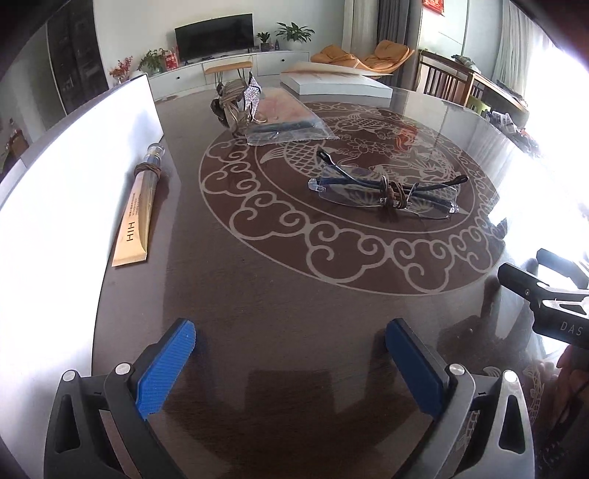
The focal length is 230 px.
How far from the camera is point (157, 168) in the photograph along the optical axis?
0.597 ft

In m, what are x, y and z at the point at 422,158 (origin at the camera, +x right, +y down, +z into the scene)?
(0.159, -0.115, 0.218)

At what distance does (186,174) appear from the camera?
19.8 centimetres

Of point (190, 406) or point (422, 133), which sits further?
point (422, 133)

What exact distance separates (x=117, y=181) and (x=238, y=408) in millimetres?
207

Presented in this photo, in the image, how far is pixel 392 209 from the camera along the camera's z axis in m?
0.17

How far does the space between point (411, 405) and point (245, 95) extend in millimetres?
275

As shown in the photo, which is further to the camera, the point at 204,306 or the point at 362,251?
the point at 362,251

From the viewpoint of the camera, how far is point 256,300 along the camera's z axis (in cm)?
12.7

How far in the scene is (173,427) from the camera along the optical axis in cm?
8.4

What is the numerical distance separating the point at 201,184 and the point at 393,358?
0.648 ft

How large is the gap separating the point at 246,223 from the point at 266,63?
278.1 centimetres

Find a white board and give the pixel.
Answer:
(66,206)

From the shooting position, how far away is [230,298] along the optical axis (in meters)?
0.13

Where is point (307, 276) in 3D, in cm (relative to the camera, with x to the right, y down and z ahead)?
(1.1, 1.2, 13.6)

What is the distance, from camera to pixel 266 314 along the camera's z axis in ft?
0.40

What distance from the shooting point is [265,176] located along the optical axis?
0.19m

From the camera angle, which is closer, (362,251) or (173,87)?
(362,251)

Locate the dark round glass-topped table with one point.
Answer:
[294,312]
